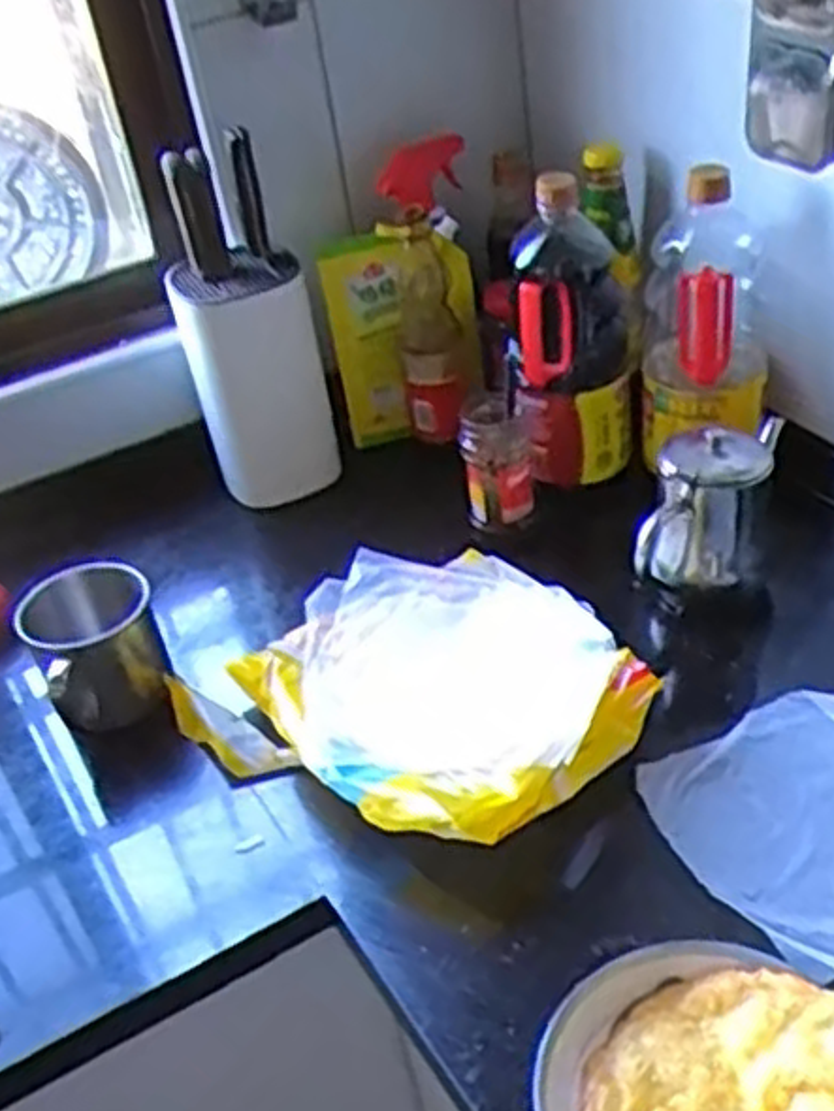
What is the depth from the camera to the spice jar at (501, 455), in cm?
104.8
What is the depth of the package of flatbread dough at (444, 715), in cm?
88.6
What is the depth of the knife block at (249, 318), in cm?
111.0
